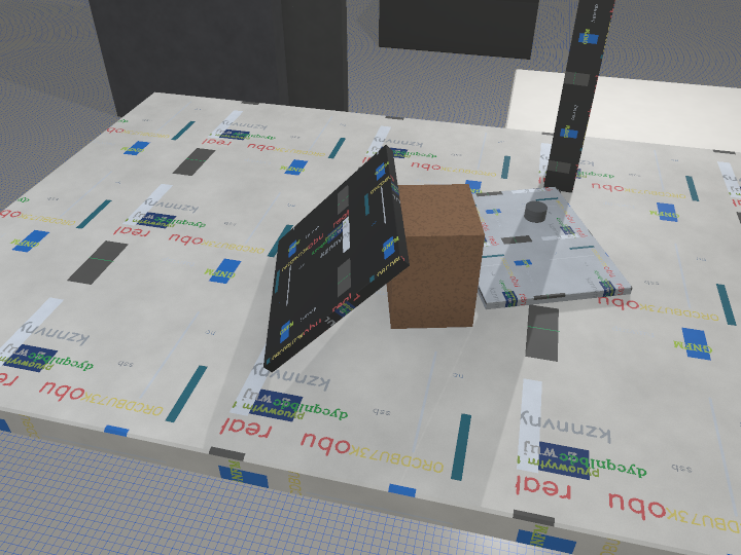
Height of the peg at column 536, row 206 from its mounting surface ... 0.013 metres
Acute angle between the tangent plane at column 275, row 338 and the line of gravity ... 45°
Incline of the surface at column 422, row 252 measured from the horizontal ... 90°
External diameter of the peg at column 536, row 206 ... 0.022 metres
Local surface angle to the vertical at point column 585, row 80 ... 0°
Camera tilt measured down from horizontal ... 38°
